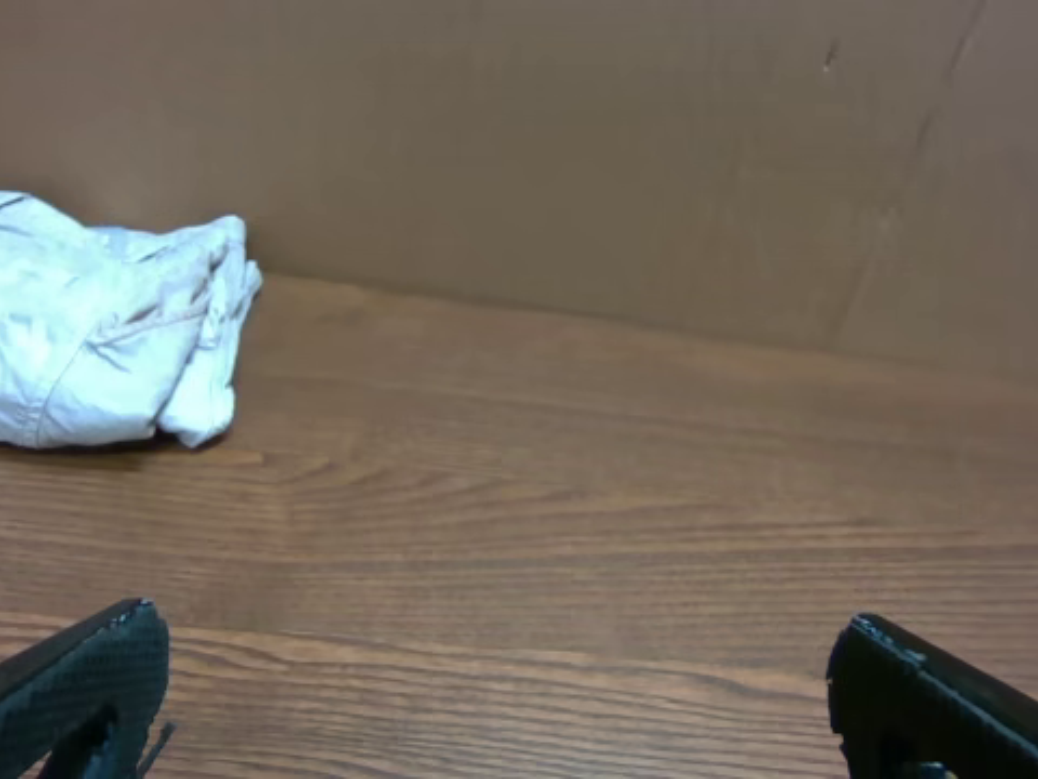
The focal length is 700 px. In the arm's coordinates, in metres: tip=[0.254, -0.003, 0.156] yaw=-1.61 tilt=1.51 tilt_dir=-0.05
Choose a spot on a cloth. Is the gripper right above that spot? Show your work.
Cloth: pixel (22, 327)
Going straight down, the gripper lands: below the picture
Error right in the picture ≈ -0.238 m
Error up in the picture ≈ 0.269 m
Picture right, in the arm's axes = (cos(yaw), sin(yaw)) = (cos(-1.61), sin(-1.61)) = (-0.039, -0.999)
Picture up, in the arm's axes = (-sin(yaw), cos(yaw)) = (0.999, -0.039)
Move = error right × picture right + error up × picture up = -0.238 × (-0.039, -0.999) + 0.269 × (0.999, -0.039) = (0.278, 0.227) m
Goal = tip + move = (0.254, -0.003) + (0.278, 0.227) = (0.532, 0.224) m
Distance to move = √(0.278² + 0.227²) = 0.359 m
Lined up (within 0.02 m)? 0.359 ≥ 0.02, so no
